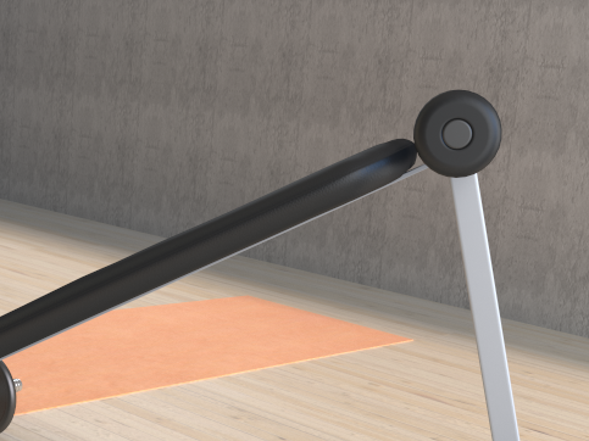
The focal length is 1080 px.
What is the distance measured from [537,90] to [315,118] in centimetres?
101

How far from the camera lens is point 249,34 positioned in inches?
187

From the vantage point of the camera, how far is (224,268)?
442 centimetres

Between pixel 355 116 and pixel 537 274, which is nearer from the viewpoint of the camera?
pixel 537 274

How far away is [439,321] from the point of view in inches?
149

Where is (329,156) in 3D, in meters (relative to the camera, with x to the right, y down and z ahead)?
(0.14, -0.26, 4.48)

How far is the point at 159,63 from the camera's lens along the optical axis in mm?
5116

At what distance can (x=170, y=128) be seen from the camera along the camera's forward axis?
5082 mm

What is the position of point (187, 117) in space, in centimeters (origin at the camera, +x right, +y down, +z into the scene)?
(-49, -47, 501)

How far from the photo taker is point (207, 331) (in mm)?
3232

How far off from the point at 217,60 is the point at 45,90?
1243mm

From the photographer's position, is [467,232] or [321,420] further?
[321,420]

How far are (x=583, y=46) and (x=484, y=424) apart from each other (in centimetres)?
170

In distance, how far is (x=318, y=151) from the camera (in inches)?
178

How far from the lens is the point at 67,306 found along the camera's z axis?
1144mm

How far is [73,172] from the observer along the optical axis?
18.2 ft

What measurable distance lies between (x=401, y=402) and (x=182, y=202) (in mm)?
2541

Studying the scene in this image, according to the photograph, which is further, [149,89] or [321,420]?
[149,89]

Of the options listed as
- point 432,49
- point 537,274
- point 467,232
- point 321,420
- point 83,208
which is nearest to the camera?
point 467,232

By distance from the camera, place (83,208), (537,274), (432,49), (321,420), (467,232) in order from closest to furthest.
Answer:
(467,232) → (321,420) → (537,274) → (432,49) → (83,208)

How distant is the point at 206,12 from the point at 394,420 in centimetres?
284

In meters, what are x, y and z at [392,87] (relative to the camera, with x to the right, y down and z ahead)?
(0.38, -0.52, 4.28)

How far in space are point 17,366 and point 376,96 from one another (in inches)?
84.3
